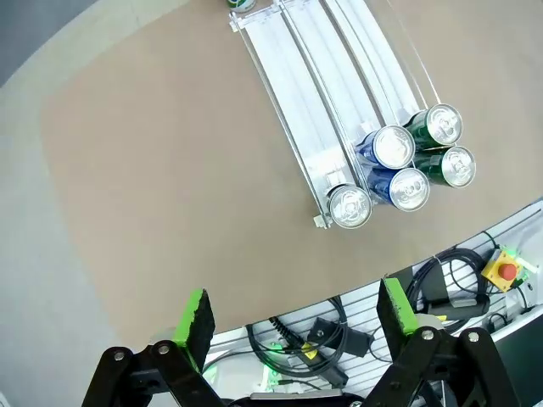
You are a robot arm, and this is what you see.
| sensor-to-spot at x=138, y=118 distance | 0.508 metres. |
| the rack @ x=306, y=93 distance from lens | 0.469 metres. |
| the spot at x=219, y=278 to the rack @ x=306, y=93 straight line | 0.348 metres. |
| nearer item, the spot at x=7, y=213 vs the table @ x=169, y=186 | The table @ x=169, y=186. |
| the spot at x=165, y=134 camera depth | 0.507 metres. |
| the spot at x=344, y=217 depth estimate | 0.370 metres. |
